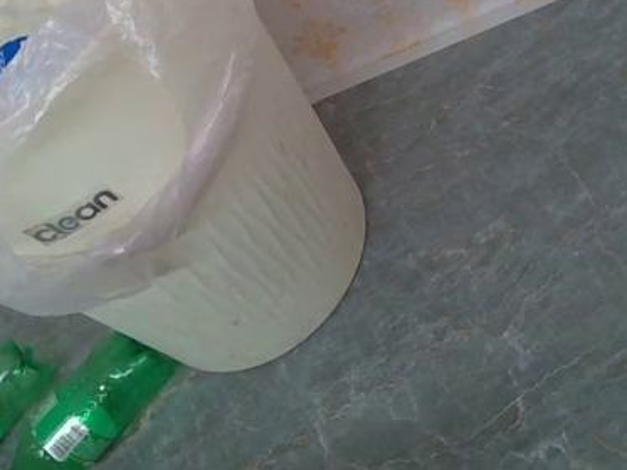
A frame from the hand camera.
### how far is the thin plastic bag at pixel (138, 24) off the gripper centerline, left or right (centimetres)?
Left: 7.7 centimetres

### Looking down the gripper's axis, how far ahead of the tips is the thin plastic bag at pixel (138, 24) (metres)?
0.207 metres

